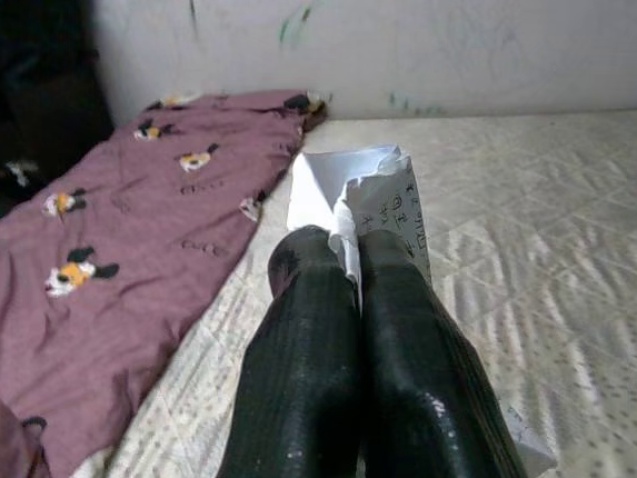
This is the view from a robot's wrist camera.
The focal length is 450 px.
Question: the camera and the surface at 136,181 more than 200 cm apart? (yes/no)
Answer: No.

